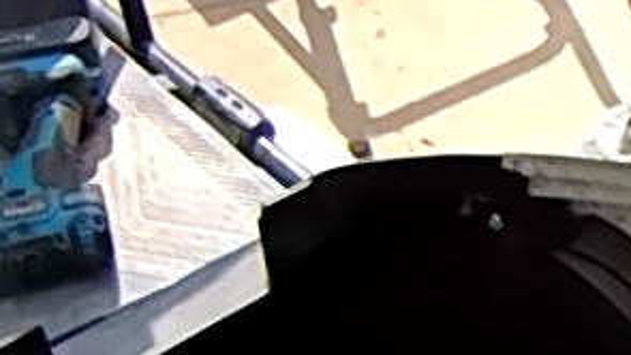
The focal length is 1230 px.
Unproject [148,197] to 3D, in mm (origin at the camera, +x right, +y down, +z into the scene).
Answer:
(-123, 15, 906)

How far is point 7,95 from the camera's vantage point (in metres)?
0.924

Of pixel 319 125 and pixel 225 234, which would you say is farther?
pixel 319 125

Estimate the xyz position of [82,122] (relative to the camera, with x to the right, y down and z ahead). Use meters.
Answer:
(-0.176, -0.041, 0.931)

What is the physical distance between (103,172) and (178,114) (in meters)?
0.091

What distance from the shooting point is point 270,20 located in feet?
5.516

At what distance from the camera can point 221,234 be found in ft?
2.882

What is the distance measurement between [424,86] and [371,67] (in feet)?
0.245

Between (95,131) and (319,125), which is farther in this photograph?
(319,125)

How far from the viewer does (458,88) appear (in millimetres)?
1555

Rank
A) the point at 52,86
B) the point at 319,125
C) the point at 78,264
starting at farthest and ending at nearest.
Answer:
the point at 319,125 > the point at 52,86 > the point at 78,264

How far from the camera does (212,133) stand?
0.978m

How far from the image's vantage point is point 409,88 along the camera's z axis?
5.121 ft

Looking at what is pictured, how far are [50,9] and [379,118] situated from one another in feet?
1.848

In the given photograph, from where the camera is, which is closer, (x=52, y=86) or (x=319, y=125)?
(x=52, y=86)

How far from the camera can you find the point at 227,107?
1003 millimetres

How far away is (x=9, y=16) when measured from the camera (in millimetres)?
1031

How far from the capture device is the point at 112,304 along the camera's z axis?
0.832 m

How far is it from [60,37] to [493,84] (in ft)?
2.459

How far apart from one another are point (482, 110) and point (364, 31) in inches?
7.82

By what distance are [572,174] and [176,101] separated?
22.83 inches

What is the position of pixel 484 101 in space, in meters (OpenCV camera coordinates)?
(0.211, -0.095, 1.550)

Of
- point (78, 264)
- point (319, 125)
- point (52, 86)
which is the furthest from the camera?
point (319, 125)
